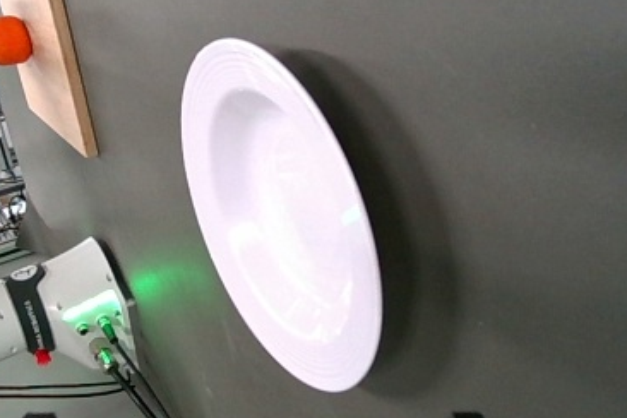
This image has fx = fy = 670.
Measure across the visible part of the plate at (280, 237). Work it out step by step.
Real size ≈ 20.6 cm
Edges: (217, 42), (347, 389)
Size in the image = √((347 − 217)² + (389 − 42)²) = 371 px
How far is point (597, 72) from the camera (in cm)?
21.9
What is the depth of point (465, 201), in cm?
29.2
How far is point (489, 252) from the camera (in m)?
0.289
